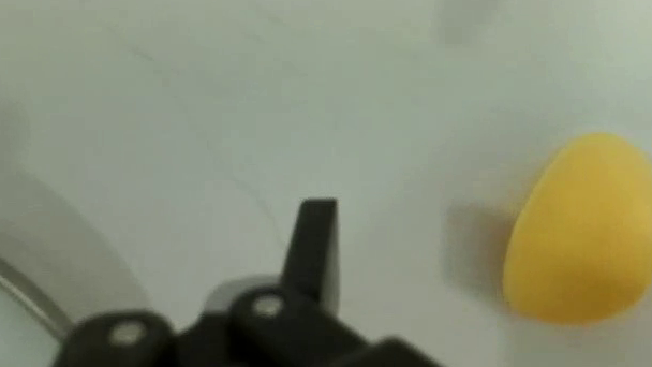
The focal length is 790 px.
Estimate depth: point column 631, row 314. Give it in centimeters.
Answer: 20.0cm.
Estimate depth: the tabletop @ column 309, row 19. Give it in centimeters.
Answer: 18.8cm.
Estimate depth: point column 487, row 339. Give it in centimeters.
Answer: 20.6cm.
